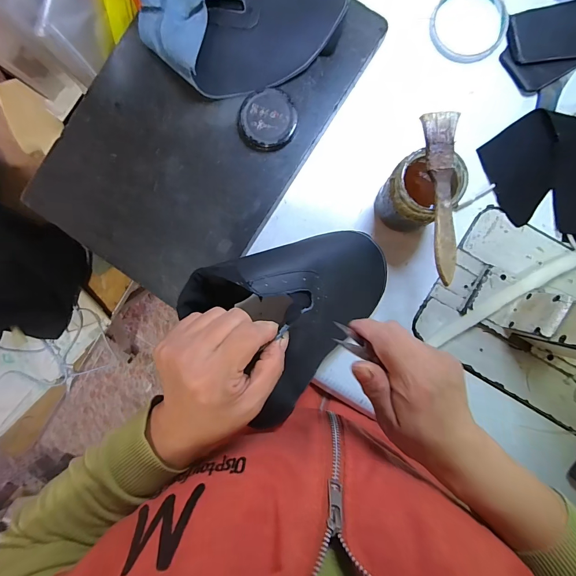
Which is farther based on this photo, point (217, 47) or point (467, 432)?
point (217, 47)

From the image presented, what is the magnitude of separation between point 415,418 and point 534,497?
11.2cm

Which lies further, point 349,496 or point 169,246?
point 169,246

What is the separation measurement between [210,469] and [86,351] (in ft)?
1.740

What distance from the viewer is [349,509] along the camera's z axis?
0.686ft

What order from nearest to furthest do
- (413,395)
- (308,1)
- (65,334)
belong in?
(413,395), (308,1), (65,334)

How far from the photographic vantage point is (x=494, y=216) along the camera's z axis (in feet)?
1.229

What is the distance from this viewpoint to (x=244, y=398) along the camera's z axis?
218mm

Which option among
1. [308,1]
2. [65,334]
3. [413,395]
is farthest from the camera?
[65,334]

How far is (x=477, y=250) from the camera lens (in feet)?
1.236

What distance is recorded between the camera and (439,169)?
27.8 centimetres

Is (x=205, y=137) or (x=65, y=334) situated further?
(x=65, y=334)

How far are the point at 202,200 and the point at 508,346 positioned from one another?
38.4 centimetres

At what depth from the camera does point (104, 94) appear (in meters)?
0.391

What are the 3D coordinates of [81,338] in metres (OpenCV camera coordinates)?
(-0.395, 0.097, 0.629)

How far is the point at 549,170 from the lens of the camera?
0.365m

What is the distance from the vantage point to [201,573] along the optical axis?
0.582ft

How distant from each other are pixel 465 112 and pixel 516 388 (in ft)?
1.057

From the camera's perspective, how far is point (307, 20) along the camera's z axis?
14.11 inches

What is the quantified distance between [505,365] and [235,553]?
0.339 m

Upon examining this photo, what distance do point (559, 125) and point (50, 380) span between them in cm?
87.8

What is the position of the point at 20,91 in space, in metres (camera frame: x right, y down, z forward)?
(-0.537, -0.396, 0.660)

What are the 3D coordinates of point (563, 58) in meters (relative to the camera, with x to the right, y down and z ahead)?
(0.307, -0.255, 0.366)
